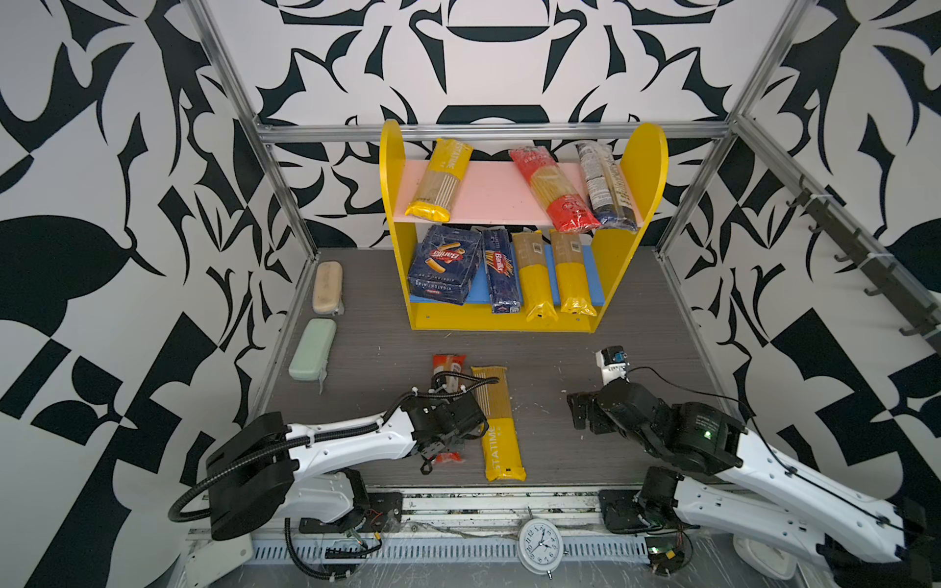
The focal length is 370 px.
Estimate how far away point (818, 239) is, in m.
0.727
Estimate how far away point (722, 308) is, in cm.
100.0
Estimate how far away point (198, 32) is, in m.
0.762
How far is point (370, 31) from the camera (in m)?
0.790
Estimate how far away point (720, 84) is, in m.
0.889
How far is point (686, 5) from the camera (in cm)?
76.0
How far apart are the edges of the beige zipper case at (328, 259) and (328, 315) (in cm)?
18.1
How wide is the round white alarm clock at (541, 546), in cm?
8.0
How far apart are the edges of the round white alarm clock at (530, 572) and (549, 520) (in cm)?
8.8
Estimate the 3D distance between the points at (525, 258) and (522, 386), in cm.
32.8
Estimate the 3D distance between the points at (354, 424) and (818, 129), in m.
0.994
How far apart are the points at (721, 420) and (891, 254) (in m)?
0.427
